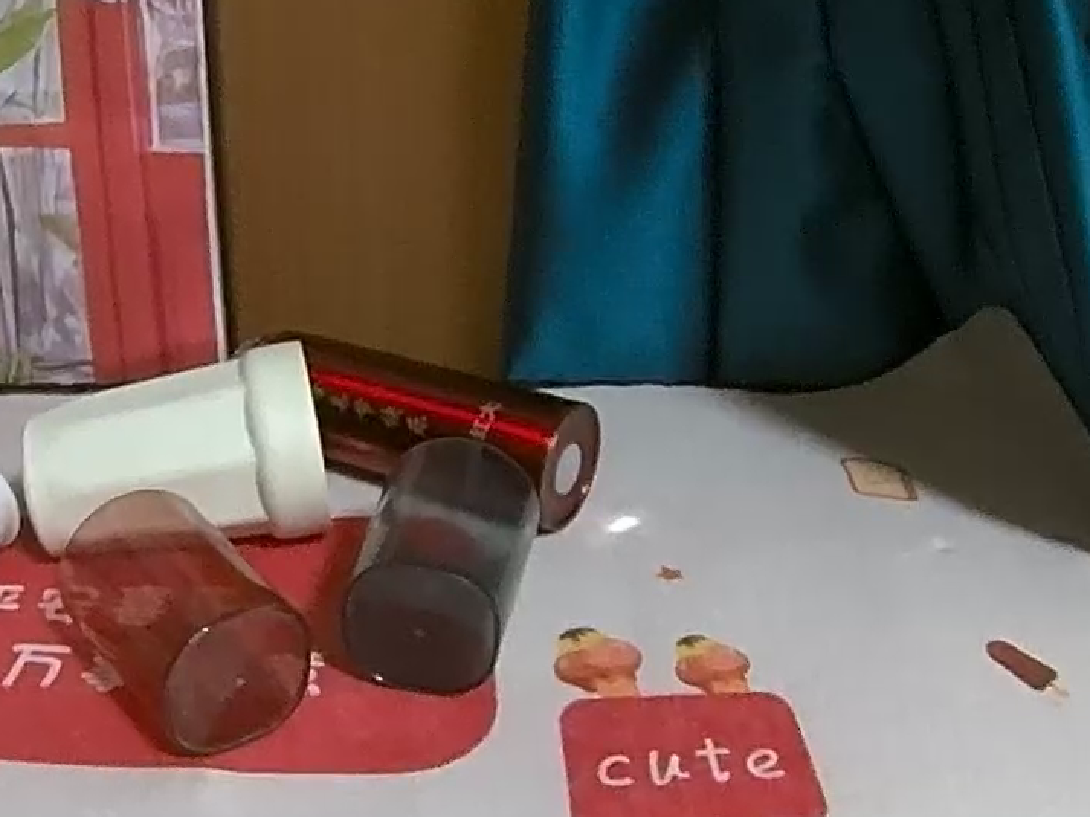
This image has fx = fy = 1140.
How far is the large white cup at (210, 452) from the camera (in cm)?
50.4
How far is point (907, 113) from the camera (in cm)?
49.7
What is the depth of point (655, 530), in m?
0.538
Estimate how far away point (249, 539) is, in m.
0.541
